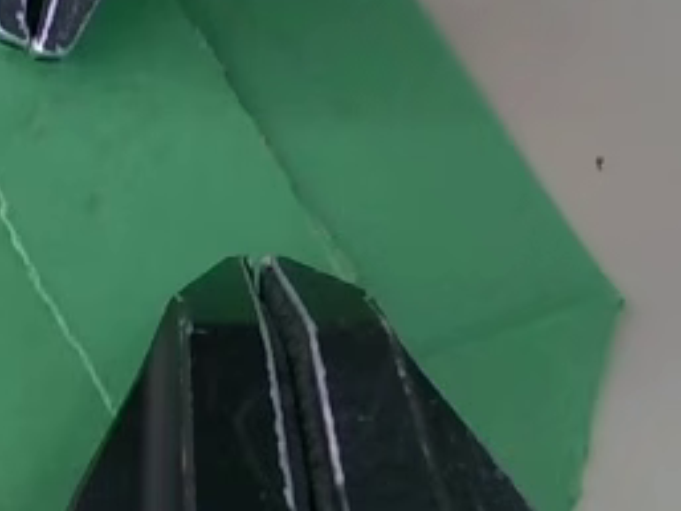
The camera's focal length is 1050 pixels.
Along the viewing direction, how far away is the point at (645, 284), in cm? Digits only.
11.9

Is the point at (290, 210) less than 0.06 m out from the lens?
No

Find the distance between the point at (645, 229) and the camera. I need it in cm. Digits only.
12.3

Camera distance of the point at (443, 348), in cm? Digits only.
10.8

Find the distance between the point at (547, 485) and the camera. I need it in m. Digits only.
0.103

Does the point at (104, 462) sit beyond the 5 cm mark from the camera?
Yes

